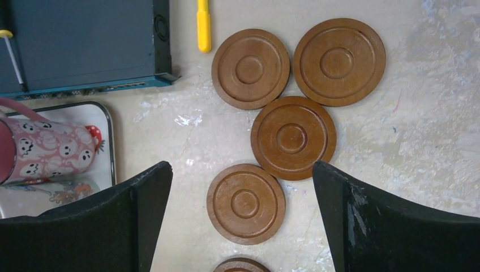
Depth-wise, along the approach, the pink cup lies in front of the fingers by 114 millimeters.
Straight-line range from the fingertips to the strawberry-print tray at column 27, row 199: 309 millimeters.
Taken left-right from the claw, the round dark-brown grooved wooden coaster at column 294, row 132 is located 66 millimeters to the right.
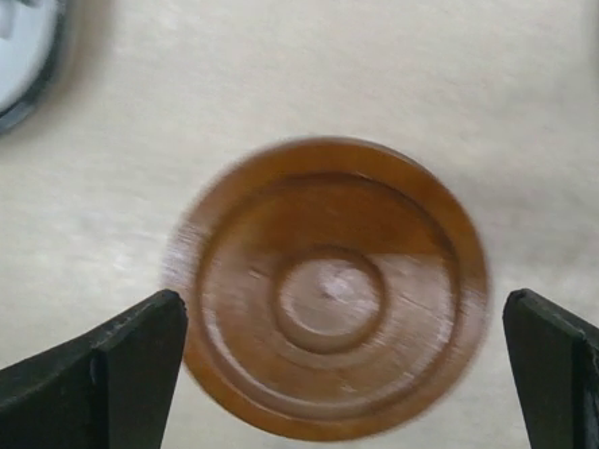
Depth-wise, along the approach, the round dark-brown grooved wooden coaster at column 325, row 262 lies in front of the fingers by 38 millimeters.
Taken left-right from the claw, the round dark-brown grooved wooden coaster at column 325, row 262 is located 7 millimeters to the left.
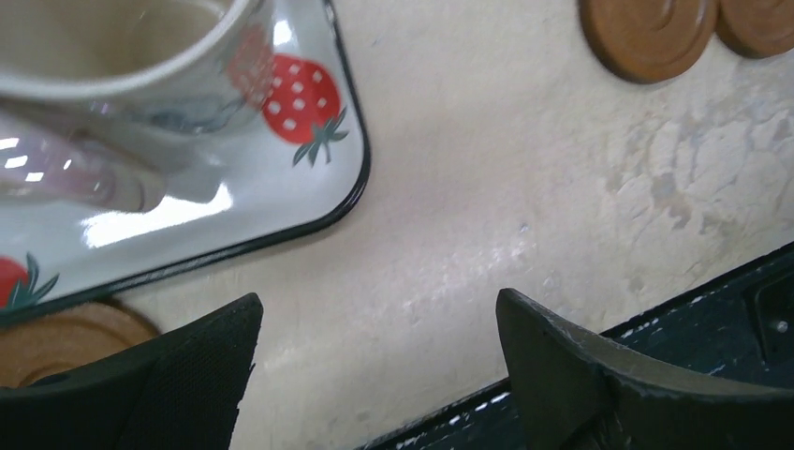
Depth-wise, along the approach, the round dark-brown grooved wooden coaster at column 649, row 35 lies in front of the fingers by 205 millimeters.
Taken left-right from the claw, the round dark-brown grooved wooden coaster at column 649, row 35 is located 179 millimeters to the right.
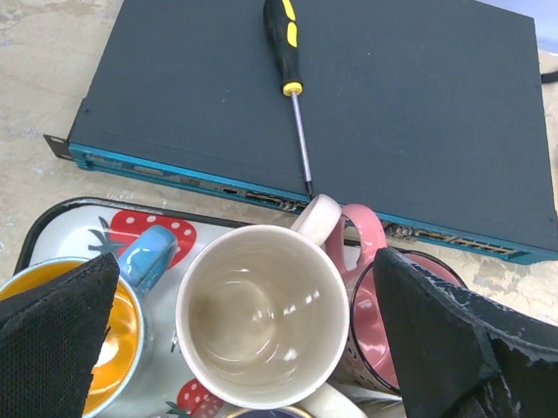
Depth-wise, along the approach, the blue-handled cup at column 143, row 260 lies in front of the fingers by 57 millimeters.
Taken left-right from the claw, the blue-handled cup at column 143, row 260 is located 68 millimeters to the left.
